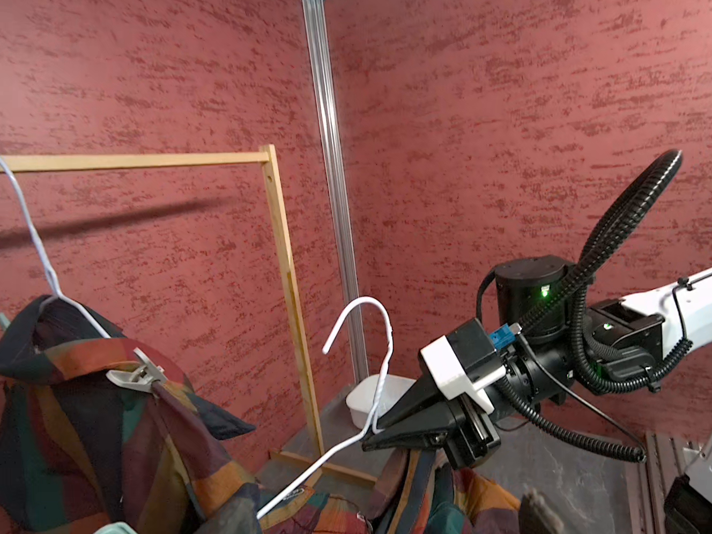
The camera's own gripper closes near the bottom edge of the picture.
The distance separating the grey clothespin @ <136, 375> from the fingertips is 23.7 cm.
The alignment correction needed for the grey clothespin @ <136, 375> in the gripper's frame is 17.5 cm left and 6.7 cm down.
